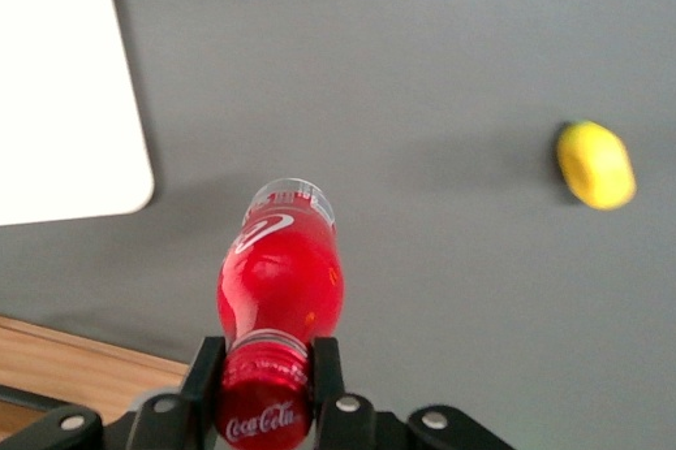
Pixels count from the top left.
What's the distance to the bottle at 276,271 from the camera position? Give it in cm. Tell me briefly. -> The bottle at 276,271 is at a depth of 17.8 cm.
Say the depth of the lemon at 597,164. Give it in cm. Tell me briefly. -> The camera sees the lemon at 597,164 at a depth of 44.1 cm.
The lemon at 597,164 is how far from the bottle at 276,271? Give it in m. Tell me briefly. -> Going straight from the bottle at 276,271 to the lemon at 597,164 covers 0.384 m.
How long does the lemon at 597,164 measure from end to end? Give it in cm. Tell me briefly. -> A ruler laid along the lemon at 597,164 would read about 8.6 cm.
